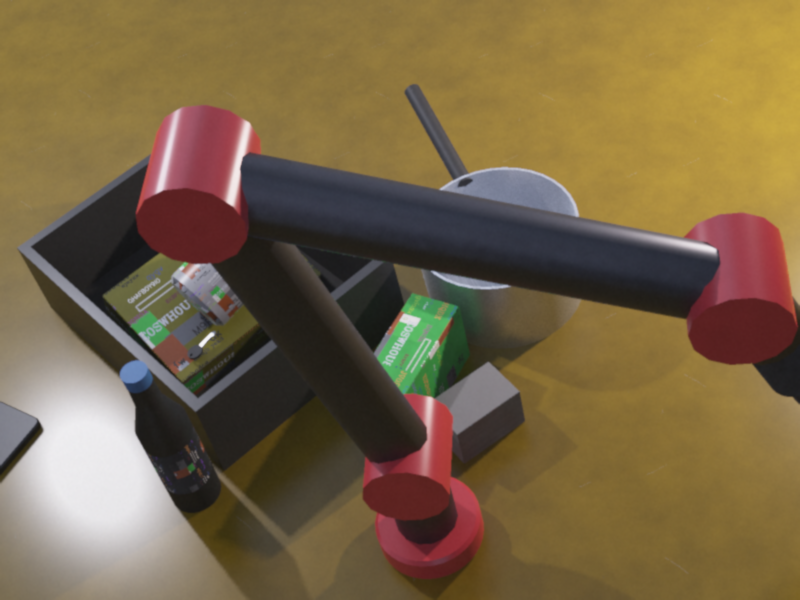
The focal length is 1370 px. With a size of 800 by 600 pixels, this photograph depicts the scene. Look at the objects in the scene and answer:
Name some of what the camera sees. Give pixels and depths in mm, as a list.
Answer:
- block [481, 410]: 1548 mm
- key [198, 349]: 1658 mm

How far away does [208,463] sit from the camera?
157.4cm

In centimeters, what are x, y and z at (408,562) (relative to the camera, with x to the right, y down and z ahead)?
(0.9, 28.0, 146.7)

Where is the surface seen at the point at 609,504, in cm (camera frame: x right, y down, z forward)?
(23.0, 22.4, 150.7)

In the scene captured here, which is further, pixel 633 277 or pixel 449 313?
pixel 449 313

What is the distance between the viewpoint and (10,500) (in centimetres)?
165.8

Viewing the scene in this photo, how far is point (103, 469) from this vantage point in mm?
1664

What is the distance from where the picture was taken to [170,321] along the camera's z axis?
1.682 metres

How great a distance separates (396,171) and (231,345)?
0.389 metres

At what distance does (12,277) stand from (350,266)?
1.670 ft

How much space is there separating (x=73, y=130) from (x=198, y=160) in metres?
1.084

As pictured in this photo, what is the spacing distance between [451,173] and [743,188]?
1.254 feet

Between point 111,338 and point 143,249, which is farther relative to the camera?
point 143,249

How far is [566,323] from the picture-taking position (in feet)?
5.523

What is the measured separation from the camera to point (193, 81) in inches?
83.76

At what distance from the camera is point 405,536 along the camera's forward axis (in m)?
1.478

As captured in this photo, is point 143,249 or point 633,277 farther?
point 143,249

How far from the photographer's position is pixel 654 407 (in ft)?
5.183
